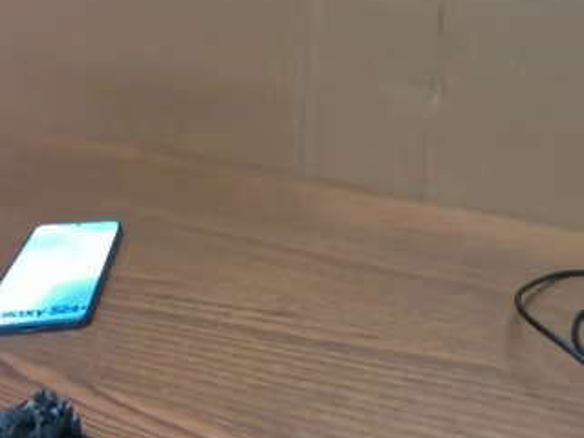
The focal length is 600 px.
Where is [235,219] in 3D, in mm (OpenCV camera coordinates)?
(-54, 0, 606)

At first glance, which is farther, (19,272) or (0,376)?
(19,272)

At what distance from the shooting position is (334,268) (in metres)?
0.515

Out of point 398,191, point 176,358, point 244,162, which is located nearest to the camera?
point 176,358

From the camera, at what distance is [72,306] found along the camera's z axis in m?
0.452

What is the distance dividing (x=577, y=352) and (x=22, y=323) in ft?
1.273

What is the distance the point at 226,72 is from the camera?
70.9cm

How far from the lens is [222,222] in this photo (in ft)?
1.961

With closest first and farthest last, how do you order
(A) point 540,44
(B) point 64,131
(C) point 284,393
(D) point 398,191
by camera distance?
(C) point 284,393, (A) point 540,44, (D) point 398,191, (B) point 64,131

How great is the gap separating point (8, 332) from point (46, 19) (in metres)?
0.506

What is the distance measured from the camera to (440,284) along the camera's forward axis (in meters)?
0.486

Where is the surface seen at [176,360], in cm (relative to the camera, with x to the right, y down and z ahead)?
(-7.4, 9.3, 40.8)

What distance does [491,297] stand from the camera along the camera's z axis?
0.467 metres

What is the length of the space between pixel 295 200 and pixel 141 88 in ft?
0.891

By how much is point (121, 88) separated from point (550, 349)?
2.001 ft

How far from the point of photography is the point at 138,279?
0.502 meters

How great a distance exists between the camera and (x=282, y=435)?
0.345 m

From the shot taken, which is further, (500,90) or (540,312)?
(500,90)

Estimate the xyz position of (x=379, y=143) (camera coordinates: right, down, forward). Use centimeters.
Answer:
(9.9, -8.3, 65.1)

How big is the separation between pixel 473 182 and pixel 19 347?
0.439 meters

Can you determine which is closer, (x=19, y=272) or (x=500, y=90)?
(x=19, y=272)

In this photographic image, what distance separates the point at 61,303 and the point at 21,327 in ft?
0.100

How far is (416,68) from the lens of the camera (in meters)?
0.603
